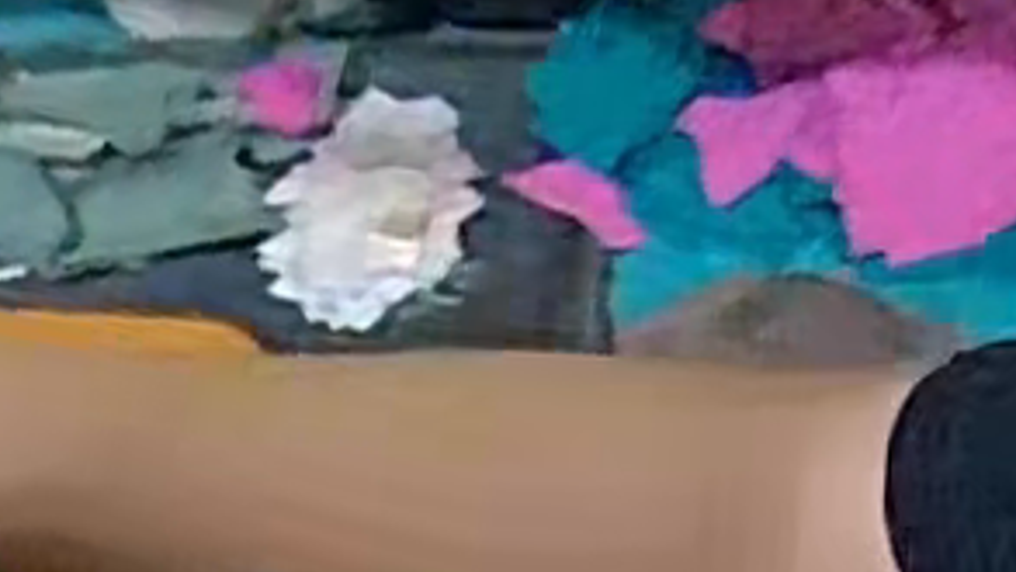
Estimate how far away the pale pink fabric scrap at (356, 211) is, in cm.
104.7
